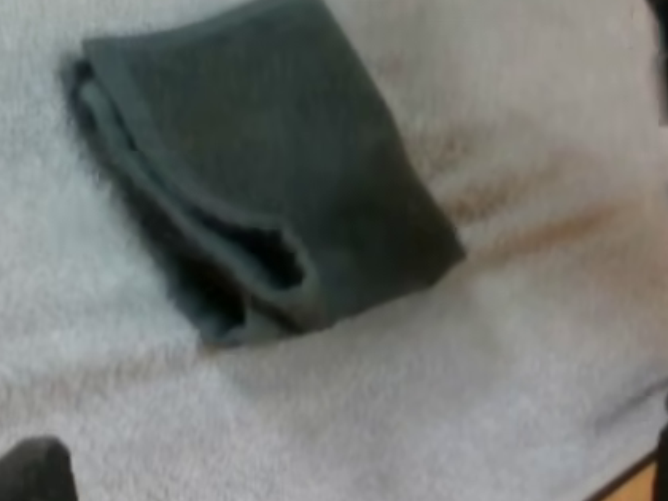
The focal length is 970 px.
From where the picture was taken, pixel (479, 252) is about 50cm away.
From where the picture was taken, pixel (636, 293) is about 57cm away.
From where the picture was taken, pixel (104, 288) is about 38cm away.
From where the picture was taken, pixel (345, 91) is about 48cm away.
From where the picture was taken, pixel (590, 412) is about 51cm away.
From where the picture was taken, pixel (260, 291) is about 39cm away.
